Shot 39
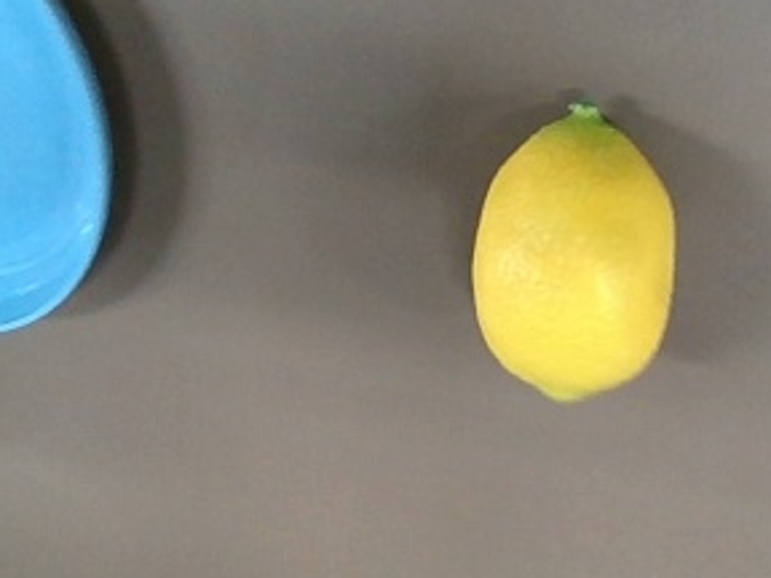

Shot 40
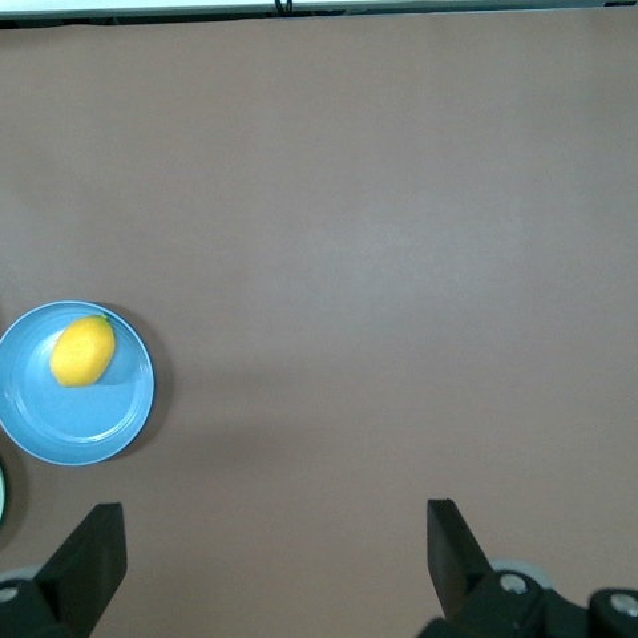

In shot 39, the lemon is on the right.
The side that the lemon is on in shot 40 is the left.
